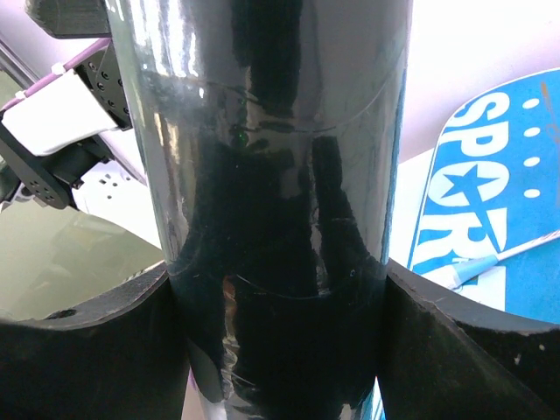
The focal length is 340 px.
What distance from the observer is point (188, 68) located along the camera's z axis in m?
0.06

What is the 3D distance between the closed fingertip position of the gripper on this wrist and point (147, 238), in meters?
0.33

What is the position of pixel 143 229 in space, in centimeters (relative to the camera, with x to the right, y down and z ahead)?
(-17.5, 2.2, 42.6)

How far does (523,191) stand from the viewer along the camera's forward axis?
1.360 ft

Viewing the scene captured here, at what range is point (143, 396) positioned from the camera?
0.08m

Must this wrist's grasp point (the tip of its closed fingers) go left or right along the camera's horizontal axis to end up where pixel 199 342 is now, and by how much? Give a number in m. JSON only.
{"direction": "left", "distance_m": 0.021}

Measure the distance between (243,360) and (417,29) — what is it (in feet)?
2.05

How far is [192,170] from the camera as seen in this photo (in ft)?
0.22

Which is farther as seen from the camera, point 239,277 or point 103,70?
point 103,70

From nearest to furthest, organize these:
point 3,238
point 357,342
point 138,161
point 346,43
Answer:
point 346,43
point 357,342
point 138,161
point 3,238

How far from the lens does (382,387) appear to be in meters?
0.11

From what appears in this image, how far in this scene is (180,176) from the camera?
0.225 ft

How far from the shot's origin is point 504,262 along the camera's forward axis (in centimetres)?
36.0

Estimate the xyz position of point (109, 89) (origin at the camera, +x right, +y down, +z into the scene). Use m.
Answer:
(-0.123, -0.086, 0.240)

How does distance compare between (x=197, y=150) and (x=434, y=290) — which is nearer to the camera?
(x=197, y=150)

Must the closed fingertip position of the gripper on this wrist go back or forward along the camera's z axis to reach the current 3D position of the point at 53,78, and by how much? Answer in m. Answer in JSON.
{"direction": "forward", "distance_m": 0.132}

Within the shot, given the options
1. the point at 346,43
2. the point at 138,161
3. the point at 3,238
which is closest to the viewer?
the point at 346,43

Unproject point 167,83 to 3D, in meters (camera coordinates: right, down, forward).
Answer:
(-0.021, -0.023, 0.060)

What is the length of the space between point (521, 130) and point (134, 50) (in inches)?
22.64

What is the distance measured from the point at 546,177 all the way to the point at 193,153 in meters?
0.48

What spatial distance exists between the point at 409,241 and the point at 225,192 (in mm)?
443

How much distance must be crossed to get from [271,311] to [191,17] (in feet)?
0.20

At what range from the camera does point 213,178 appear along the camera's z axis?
0.217 feet

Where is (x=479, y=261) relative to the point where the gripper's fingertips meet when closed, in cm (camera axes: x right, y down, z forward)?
(21.3, 3.6, 21.8)

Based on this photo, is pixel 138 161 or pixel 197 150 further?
pixel 138 161

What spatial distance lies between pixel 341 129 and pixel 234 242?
0.03 meters

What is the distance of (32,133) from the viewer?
1.133ft
